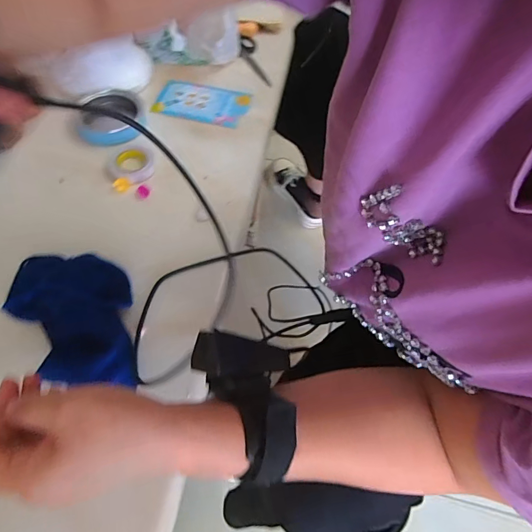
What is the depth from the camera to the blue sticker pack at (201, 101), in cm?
60.2
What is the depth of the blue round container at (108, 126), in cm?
55.7
